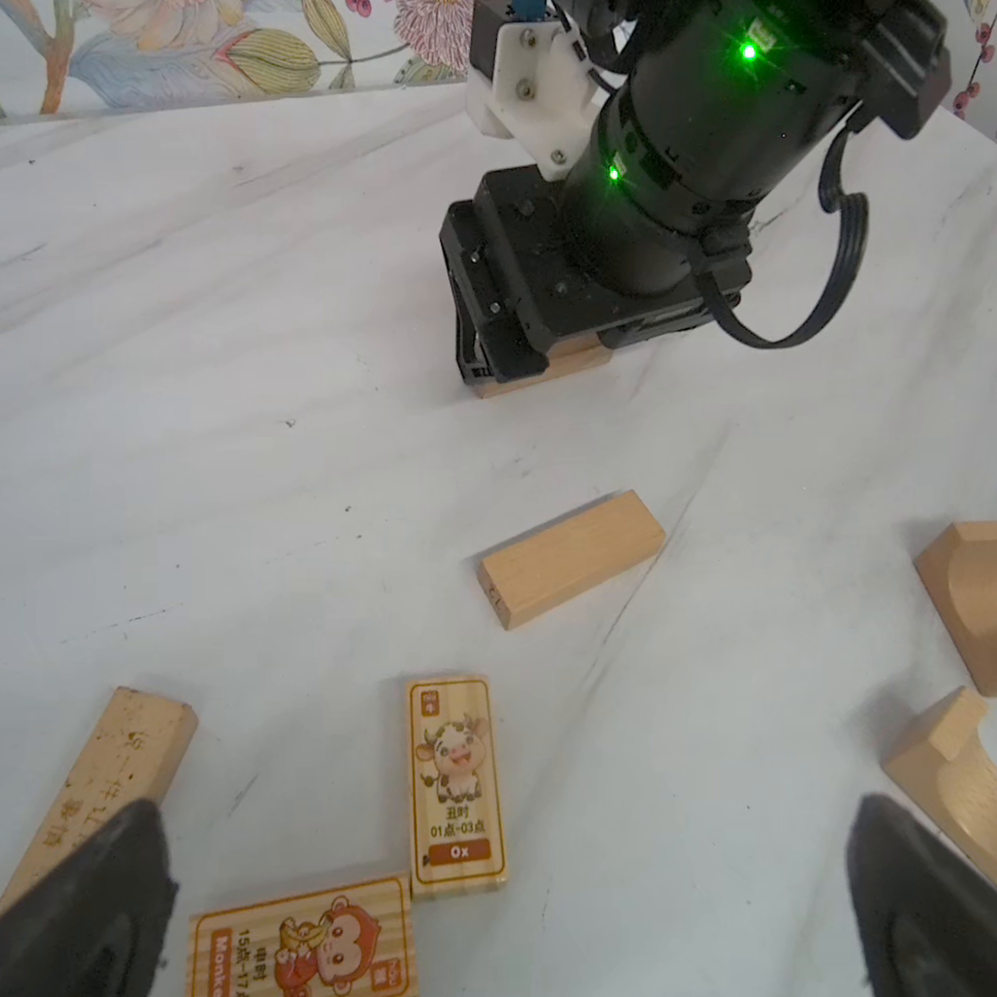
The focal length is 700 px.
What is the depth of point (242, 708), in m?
0.24
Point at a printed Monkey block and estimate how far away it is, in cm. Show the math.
Pixel: (297, 962)
Opposite edges: (187, 986), (411, 940)
Size in pixels = sqrt((411 - 187)**2 + (986 - 940)**2) = 229 px
Physical size ~ 5.9 cm
Distance from the camera = focal length * physical size / size in pixels = 700 * 5.9 / 229 = 18.0 cm
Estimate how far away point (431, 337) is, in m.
0.36
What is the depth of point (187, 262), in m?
0.38
